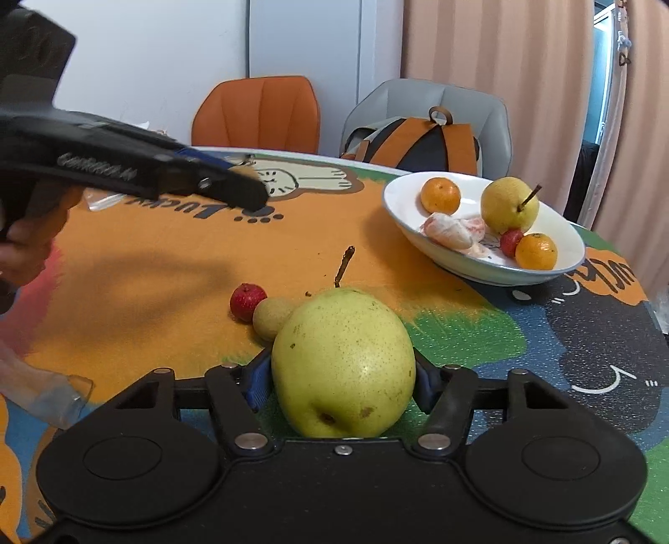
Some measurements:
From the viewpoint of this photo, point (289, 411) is 0.100 m away.
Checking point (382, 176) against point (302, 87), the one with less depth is point (382, 176).
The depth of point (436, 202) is 0.302 m.
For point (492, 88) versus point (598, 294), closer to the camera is point (598, 294).
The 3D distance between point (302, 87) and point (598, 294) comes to 1.068 m.
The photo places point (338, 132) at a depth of 1.052 m.
